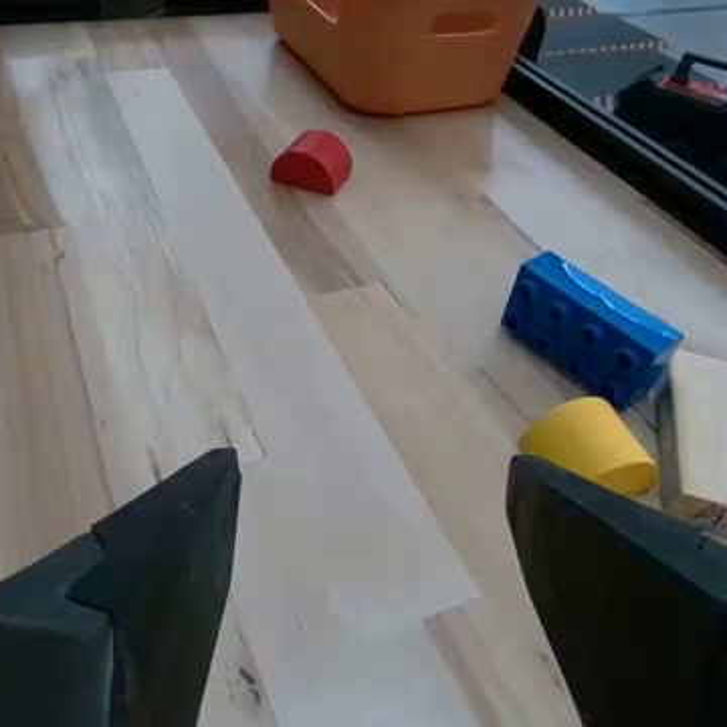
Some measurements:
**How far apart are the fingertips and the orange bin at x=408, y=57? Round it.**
35 centimetres

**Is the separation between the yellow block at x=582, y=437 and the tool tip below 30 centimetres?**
yes

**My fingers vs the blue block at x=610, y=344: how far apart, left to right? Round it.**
right 10 centimetres

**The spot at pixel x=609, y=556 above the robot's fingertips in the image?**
no

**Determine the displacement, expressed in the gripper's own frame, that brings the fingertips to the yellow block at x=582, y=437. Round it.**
right 8 centimetres, then down 4 centimetres, then forward 10 centimetres

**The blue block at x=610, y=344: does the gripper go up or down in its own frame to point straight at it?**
down

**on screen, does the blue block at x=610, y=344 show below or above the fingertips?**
above

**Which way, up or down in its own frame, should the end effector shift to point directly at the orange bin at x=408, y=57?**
up

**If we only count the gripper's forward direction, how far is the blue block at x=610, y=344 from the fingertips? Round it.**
14 centimetres

